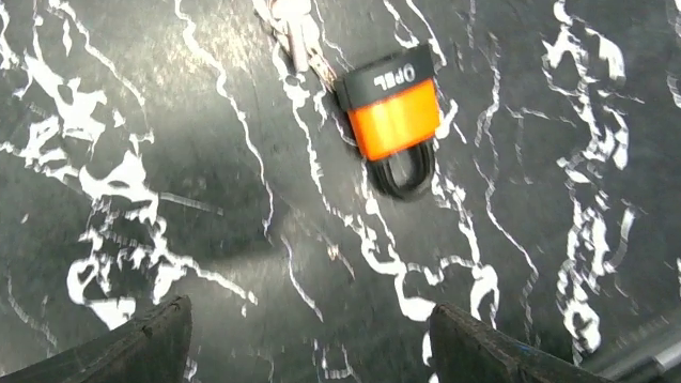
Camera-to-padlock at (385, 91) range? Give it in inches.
Estimated at 8 inches.
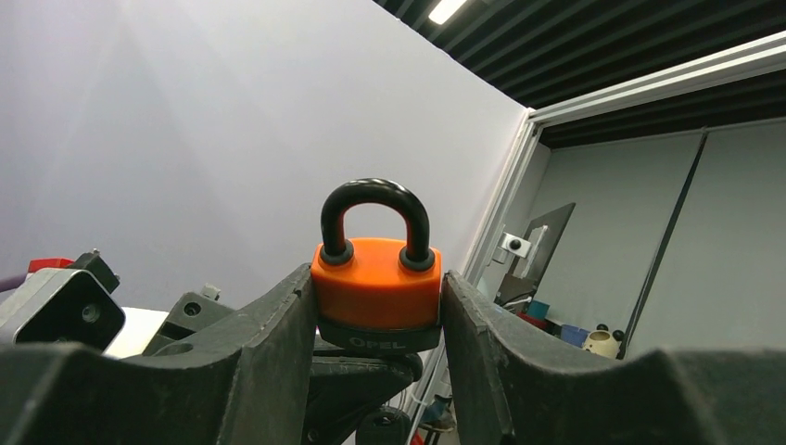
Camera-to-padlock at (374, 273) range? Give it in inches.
Estimated at 5 inches.
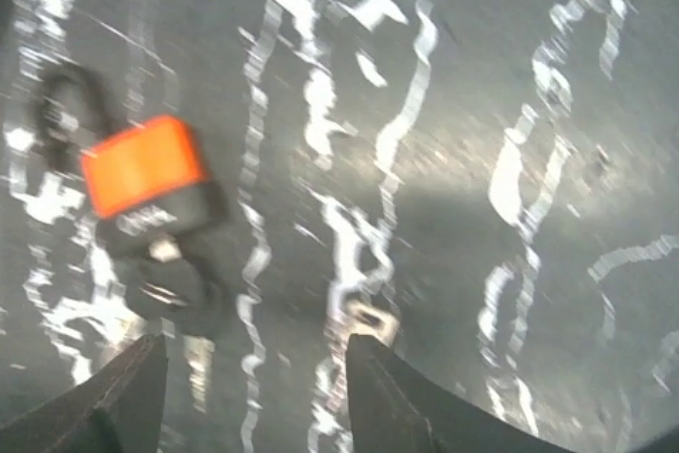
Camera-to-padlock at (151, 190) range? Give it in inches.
Estimated at 9 inches.
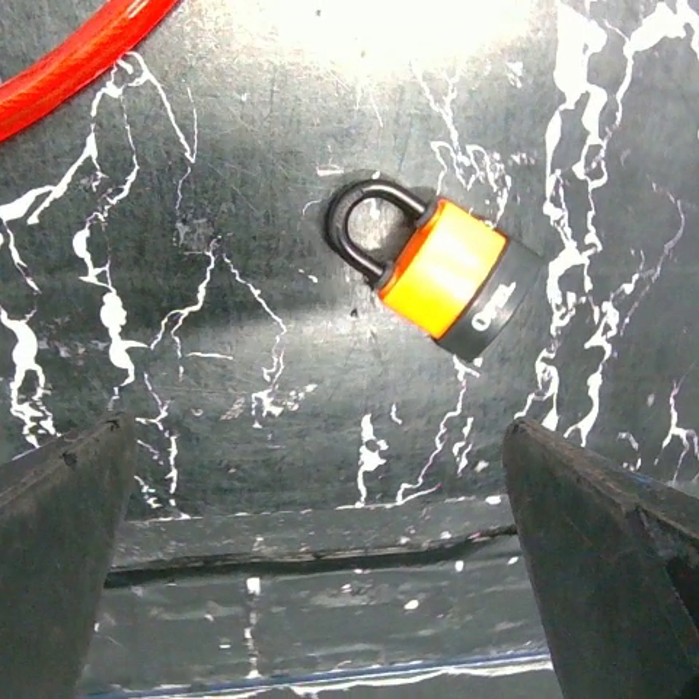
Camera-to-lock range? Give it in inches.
Estimated at 8 inches.
